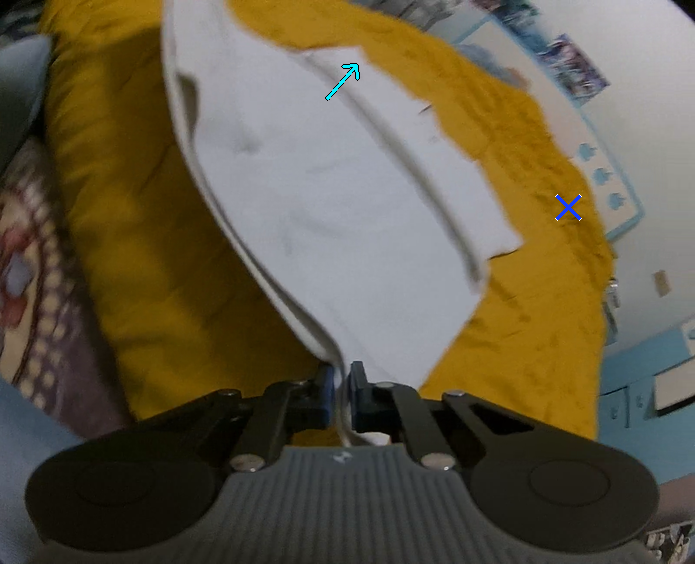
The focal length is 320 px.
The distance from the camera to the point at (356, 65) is 52.8 cm.
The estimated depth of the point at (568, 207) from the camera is 115.1 cm.
